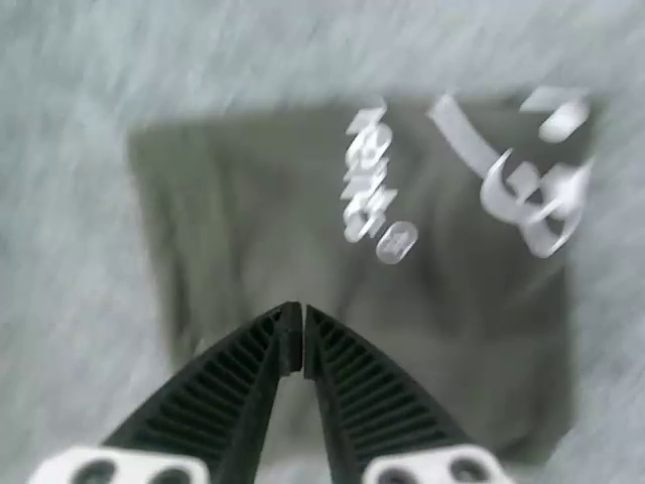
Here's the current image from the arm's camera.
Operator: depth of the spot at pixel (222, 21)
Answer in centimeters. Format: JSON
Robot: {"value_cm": 16.3}
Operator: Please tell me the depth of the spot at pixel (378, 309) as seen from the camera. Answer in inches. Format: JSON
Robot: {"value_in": 7.7}
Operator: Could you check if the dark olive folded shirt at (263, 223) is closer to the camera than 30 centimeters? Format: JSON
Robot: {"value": true}
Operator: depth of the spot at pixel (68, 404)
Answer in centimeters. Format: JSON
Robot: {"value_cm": 19.8}
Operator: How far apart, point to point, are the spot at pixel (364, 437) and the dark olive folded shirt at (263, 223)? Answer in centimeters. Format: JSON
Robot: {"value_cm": 11.2}
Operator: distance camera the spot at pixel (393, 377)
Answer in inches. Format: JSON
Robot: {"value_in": 4.0}
